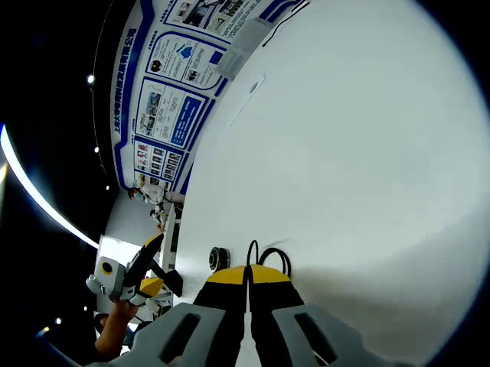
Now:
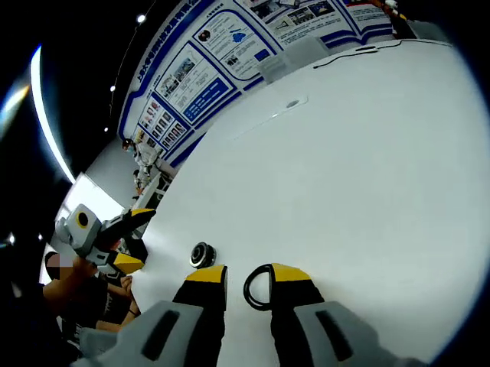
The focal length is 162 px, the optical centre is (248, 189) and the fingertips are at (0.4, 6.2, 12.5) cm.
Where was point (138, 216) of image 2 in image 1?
[151, 245]
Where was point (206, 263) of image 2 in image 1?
[221, 266]
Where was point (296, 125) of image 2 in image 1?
[263, 104]
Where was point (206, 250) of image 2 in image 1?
[219, 253]
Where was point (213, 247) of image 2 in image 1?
[225, 248]
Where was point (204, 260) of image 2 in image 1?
[219, 263]
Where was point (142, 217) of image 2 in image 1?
[155, 244]
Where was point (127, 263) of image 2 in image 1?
[149, 284]
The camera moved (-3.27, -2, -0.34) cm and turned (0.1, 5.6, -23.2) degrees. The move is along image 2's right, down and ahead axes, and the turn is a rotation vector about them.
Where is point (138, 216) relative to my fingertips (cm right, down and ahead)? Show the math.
Same point in image 1: (151, 245)
Lens distortion: too large to triangulate
Estimated depth ≈ 22.0 cm
Right of the camera ≈ -17.9 cm
Down from the camera ≈ 4.5 cm
Offset = (right, down, depth) - fingertips = (-17.9, 4.5, 22.0) - (0.4, 6.2, 12.5) = (-18.3, -1.7, 9.5) cm
Would closing now pinch that exact spot? no
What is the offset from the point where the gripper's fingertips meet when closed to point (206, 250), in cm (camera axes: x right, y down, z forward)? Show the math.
Same point in image 1: (219, 253)
Lens distortion: small
Without the rotation = (219, 253) rotated by (-0.1, -5.6, 23.2) degrees = (179, 235)
Parallax in x = 179 - 206 = -27 px
Pixels from centre = 179 - 248 = -69 px
Depth = (focal length · move right - pixels from centre · move ahead) / parallax = (162 · (-3.27) - (-69) · (-0.34)) / (-27) = (-529.74 - 23.46) / (-27) = -553.2 / (-27) = 20.5 cm
Right of the camera ≈ -5.6 cm
Down from the camera ≈ 8.3 cm
Offset = (right, down, depth) - fingertips = (-5.6, 8.3, 20.5) - (0.4, 6.2, 12.5) = (-6.0, 2.1, 8.0) cm
Would closing now pinch that exact spot? no
